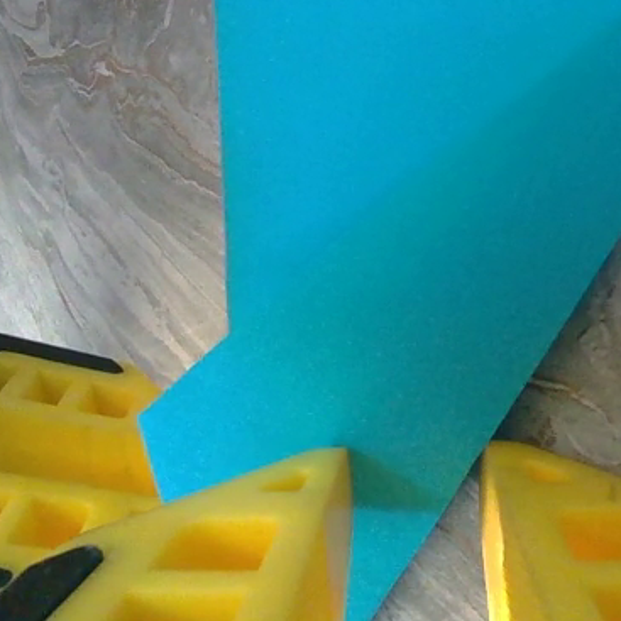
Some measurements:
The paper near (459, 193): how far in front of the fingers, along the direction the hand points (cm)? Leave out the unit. 1.0
